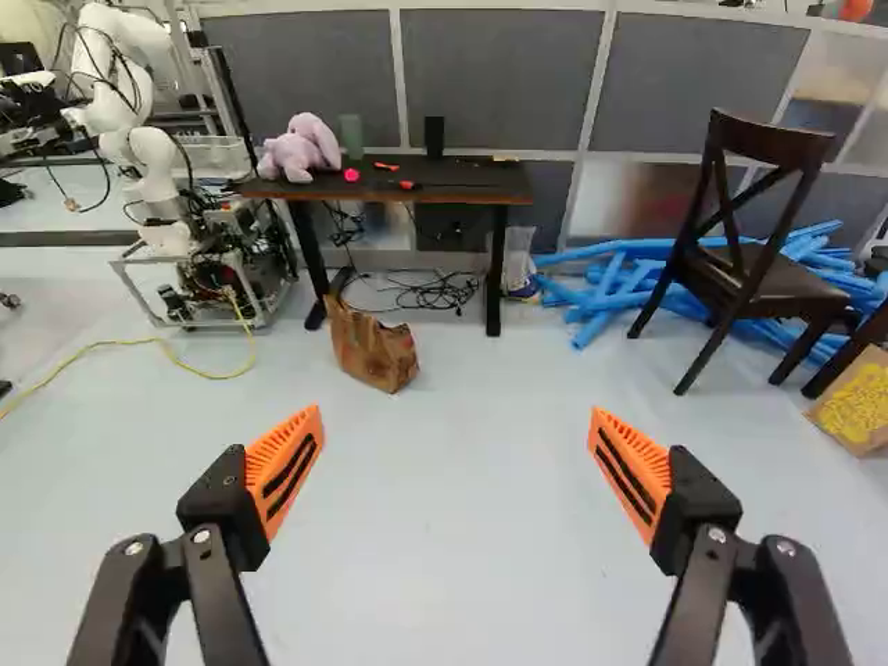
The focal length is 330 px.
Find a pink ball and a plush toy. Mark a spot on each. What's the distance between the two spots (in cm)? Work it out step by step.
Pink ball: pixel (351, 174), depth ≈ 123.5 cm
Plush toy: pixel (299, 149), depth ≈ 116.8 cm
Difference across the image ≈ 17.6 cm
Depth difference = 123.5 - 116.8 = 6.7 cm
Straight-line distance = √(difference across the image² + depth difference²) = √(17.6² + 6.7²) = 18.8 cm
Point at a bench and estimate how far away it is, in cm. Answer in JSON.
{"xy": [486, 181], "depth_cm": 126.5}
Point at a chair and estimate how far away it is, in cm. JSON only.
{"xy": [795, 289], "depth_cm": 104.2}
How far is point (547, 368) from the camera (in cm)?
139.3
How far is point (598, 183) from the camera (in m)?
1.670
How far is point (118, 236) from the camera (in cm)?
240.6
